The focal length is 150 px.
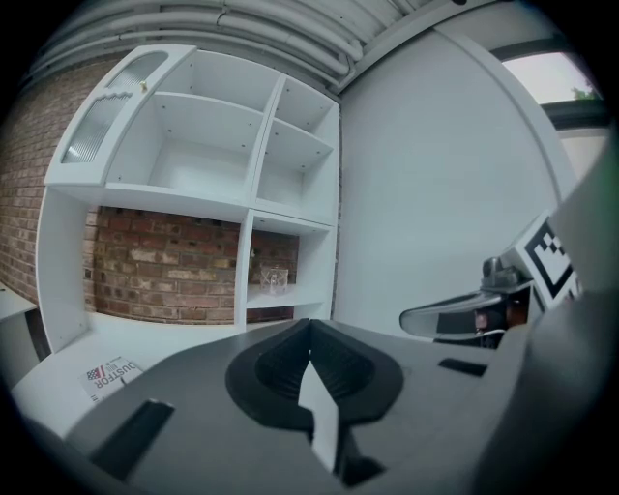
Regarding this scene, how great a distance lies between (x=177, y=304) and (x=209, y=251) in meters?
0.27

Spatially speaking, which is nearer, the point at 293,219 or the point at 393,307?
the point at 293,219

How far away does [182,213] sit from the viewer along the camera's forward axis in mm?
425

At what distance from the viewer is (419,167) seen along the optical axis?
0.57 meters

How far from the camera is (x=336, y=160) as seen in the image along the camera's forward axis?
1.730 feet

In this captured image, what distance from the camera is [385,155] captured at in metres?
0.72

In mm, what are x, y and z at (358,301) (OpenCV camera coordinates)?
(286, 312, 792)

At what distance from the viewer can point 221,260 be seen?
1.924 ft

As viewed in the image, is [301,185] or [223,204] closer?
[223,204]

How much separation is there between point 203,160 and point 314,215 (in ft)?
1.71

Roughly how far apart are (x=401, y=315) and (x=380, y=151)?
0.96 metres

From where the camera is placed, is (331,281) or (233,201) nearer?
(233,201)

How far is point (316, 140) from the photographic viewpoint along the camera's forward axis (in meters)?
0.48

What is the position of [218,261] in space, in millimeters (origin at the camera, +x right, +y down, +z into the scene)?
(-396, 62, 577)

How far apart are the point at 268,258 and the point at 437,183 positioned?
2.884 feet

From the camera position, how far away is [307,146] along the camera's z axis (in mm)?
519

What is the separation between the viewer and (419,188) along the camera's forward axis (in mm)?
577
